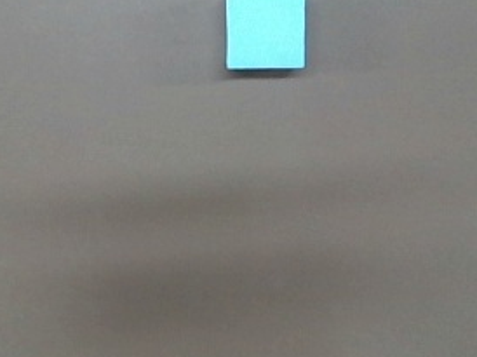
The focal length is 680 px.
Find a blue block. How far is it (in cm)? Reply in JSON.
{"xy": [263, 16], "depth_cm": 52.5}
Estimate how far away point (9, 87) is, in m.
0.577
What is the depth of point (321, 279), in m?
0.603
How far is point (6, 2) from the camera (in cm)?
56.3
